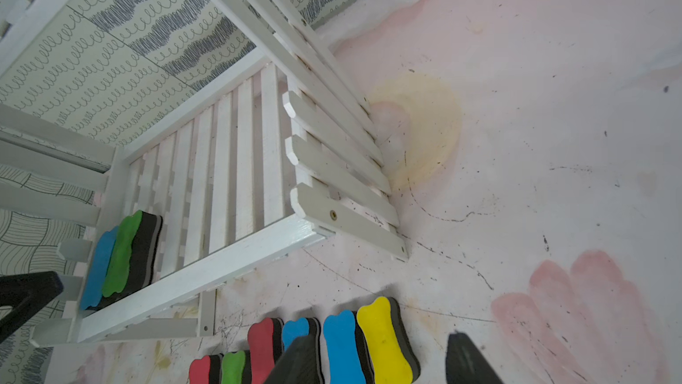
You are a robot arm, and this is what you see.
lateral correction for the red eraser at (x=263, y=333) - left 0.13 m
distance from fingertips to the blue eraser at (x=92, y=294) - 0.32 m
gap fingertips the yellow eraser at (x=379, y=316) - 0.20 m
